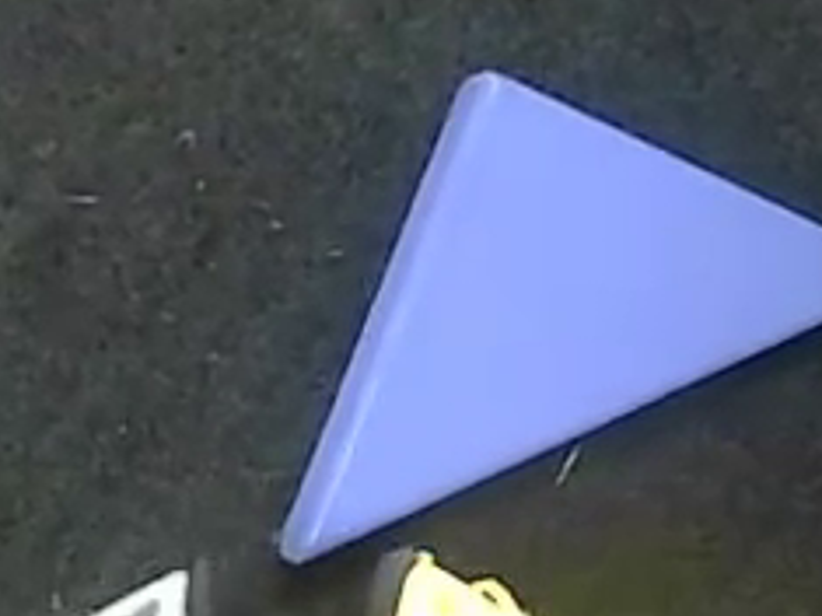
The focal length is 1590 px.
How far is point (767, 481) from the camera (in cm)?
16.0
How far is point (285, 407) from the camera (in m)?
0.150
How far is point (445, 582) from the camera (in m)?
0.133
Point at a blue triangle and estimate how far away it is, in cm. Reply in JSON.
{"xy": [575, 278], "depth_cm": 14.8}
